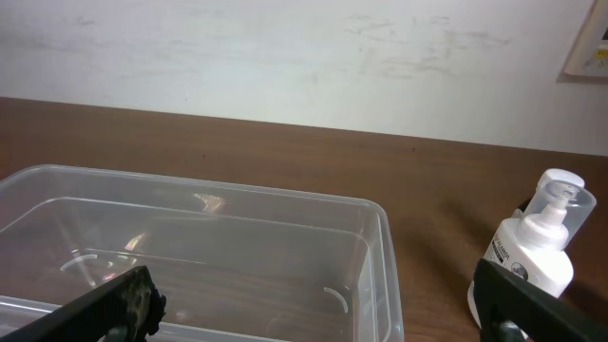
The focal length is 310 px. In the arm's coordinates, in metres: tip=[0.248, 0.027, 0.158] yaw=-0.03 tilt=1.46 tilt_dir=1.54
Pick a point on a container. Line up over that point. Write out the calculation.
Container: pixel (269, 259)
Spot straight below the gripper: below the picture
Offset right in the picture ≈ -0.027 m
Offset up in the picture ≈ 0.150 m
Picture right, in the arm's axes = (cos(yaw), sin(yaw)) = (cos(-0.03), sin(-0.03)) = (1.000, -0.030)
Picture up, in the arm's axes = (-sin(yaw), cos(yaw)) = (0.030, 1.000)
Move = offset right × picture right + offset up × picture up = -0.027 × (1.000, -0.030) + 0.150 × (0.030, 1.000) = (-0.022, 0.151) m
Target = tip + move = (0.248, 0.027) + (-0.022, 0.151) = (0.226, 0.178) m
Distance to move = √((-0.022)² + 0.151²) = 0.153 m
Lined up before the move (within 0.02 m)? 0.153 ≥ 0.02, so no
